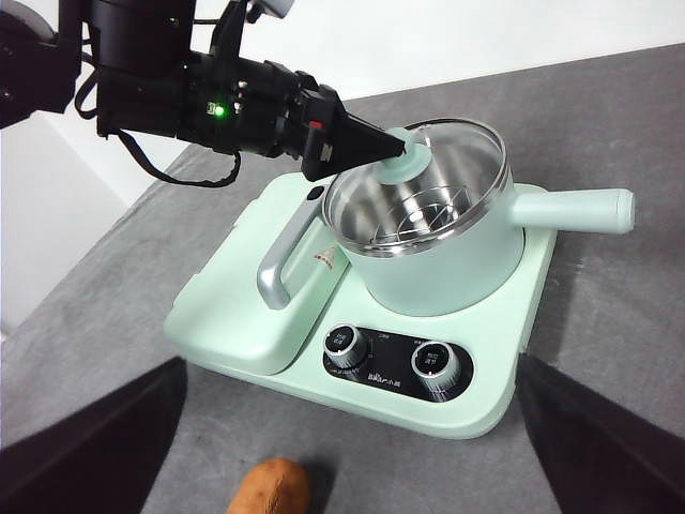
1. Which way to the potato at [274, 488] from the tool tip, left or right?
Left, that's it.
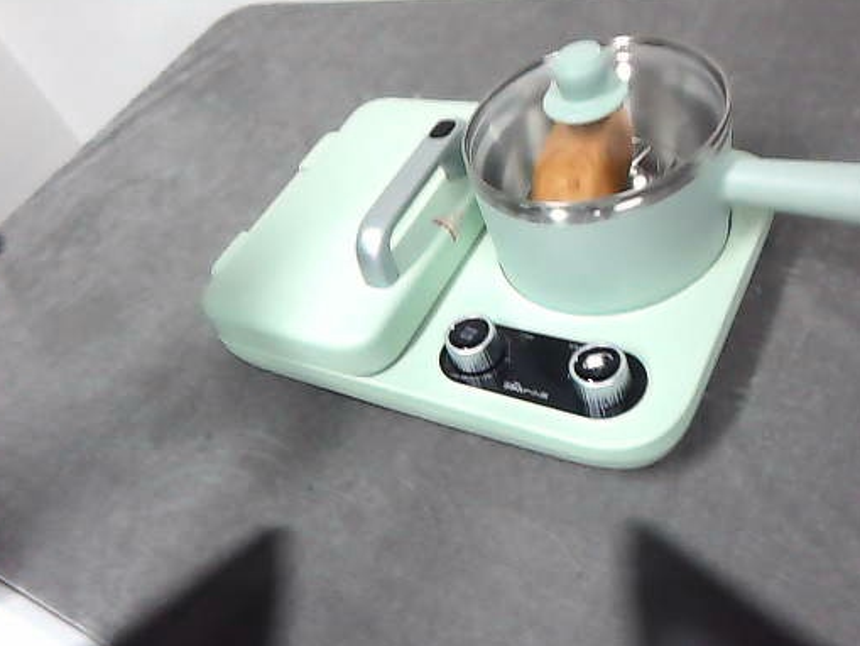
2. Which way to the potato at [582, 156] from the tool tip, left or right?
Right, that's it.
